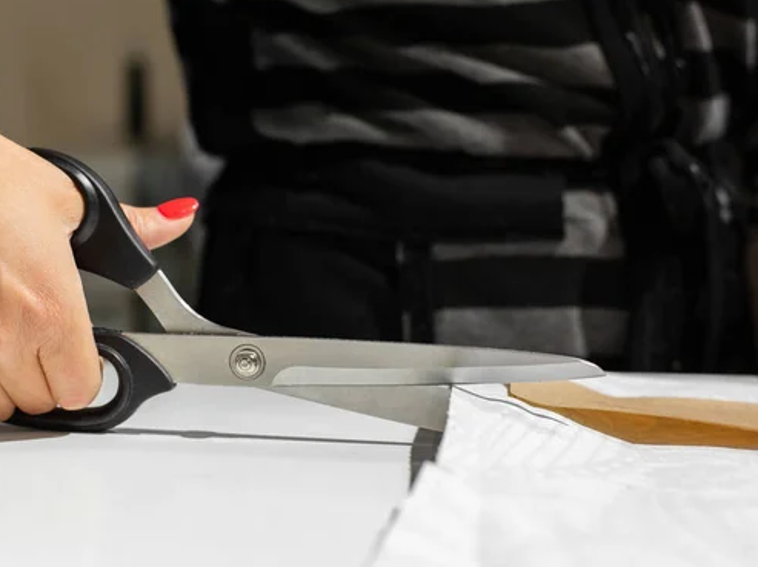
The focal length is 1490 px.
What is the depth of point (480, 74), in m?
0.671
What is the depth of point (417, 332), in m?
0.684
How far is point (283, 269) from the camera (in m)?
0.700
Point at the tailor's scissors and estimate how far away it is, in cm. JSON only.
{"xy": [248, 352], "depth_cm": 53.4}
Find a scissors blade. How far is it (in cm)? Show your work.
Pixel: (355, 371)
Edges: (125, 334), (595, 375)
Apparent span = √((595 - 125)² + (375 - 334)²) = 472 px
Real span ≈ 16.6 cm
Depth = focal length × real span / apparent span = 1490 × 16.6 / 472 = 52.4 cm
